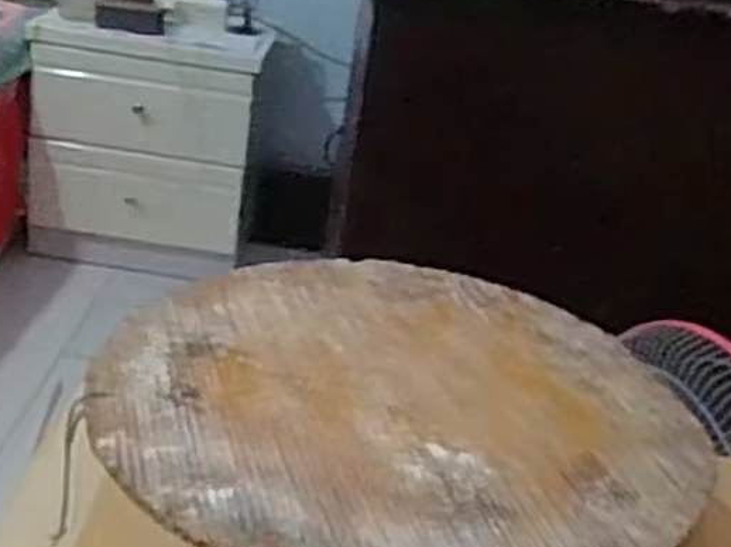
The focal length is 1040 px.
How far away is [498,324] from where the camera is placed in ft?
2.374

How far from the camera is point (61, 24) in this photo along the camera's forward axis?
2014 millimetres

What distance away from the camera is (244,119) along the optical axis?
1990mm

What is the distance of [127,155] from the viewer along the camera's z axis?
6.813ft

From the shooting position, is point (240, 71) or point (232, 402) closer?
point (232, 402)

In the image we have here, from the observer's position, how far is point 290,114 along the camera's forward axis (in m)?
2.428

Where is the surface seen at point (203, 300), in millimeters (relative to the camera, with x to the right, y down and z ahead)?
(-110, 19, 705)

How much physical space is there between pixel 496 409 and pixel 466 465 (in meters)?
0.067

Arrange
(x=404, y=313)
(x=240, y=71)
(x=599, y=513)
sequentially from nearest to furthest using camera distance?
(x=599, y=513) → (x=404, y=313) → (x=240, y=71)

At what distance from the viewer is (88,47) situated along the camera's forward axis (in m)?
1.998

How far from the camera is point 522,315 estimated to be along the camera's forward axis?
0.748 m

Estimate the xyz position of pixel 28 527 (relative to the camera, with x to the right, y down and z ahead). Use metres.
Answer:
(-0.213, 0.161, 0.657)

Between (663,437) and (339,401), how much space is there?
195 millimetres

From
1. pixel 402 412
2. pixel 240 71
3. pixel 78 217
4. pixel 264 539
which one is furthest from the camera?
pixel 78 217

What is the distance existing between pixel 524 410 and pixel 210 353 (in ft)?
0.636

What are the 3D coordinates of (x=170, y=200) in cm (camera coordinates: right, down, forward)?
(-39.6, -14.7, 210.2)

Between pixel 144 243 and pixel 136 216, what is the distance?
0.073 m

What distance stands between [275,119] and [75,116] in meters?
0.550

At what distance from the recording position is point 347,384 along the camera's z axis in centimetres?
62.9

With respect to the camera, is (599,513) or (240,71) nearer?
(599,513)

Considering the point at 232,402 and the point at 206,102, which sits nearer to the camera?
the point at 232,402

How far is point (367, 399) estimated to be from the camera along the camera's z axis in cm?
61.5

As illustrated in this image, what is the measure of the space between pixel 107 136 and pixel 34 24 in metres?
0.252
